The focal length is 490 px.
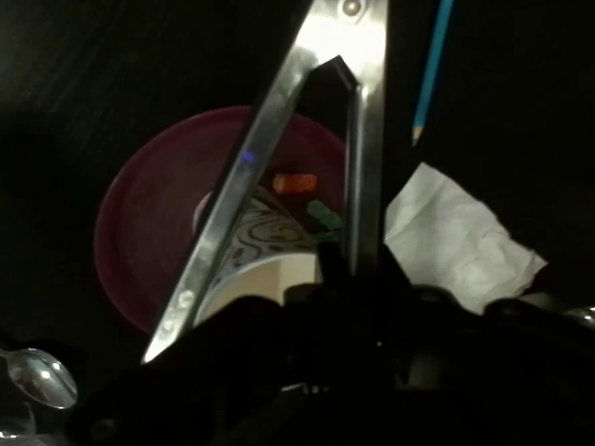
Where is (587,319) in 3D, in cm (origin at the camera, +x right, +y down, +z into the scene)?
(24.3, 8.2, 43.3)

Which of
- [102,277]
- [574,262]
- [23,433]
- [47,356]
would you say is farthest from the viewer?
[574,262]

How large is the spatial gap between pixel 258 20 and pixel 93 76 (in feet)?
0.319

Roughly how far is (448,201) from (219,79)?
0.183 m

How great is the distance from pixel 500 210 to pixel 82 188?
31.3 centimetres

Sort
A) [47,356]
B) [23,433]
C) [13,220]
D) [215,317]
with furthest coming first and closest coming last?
[23,433] → [47,356] → [13,220] → [215,317]

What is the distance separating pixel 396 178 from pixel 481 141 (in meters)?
0.070

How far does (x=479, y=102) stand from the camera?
0.350m

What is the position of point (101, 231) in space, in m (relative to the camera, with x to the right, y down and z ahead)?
(-0.123, 0.005, 0.299)

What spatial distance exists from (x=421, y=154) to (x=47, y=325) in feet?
0.946

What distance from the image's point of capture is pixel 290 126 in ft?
0.991

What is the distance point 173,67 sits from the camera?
10.85 inches

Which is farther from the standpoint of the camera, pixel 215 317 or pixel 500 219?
pixel 500 219

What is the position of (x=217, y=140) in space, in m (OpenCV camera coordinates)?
(-0.049, -0.051, 0.296)

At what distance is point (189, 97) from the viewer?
11.28 inches

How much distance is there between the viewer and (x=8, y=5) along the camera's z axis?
9.32 inches

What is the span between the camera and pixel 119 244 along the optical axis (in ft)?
1.019

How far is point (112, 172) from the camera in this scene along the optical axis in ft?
0.963

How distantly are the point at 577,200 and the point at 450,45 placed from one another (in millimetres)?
196

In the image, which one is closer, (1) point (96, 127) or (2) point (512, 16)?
(1) point (96, 127)

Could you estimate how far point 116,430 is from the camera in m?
0.080

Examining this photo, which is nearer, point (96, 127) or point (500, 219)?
point (96, 127)

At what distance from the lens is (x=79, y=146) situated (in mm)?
280
